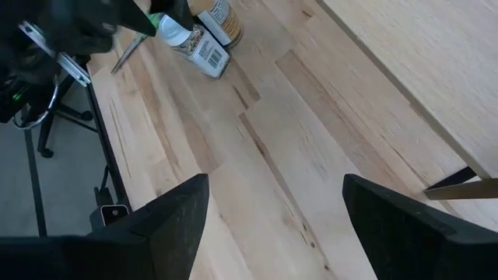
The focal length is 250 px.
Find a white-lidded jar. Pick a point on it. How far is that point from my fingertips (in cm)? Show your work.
Where the fingertips would meet: pixel (278, 184), depth ≈ 10.9 cm
White-lidded jar: pixel (194, 43), depth ≈ 32.2 cm
Ahead = object depth - fingertip depth = 32.2 - 10.9 = 21.3 cm
Right of the fingertips ≈ -8.6 cm
Down from the fingertips ≈ -14.4 cm
Distance = sqrt(ahead^2 + right^2 + down^2) = sqrt(21.3^2 + (-8.6)^2 + (-14.4)^2) = 27.1 cm
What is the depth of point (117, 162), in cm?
44.0
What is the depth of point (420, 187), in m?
0.262
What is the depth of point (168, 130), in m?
0.412
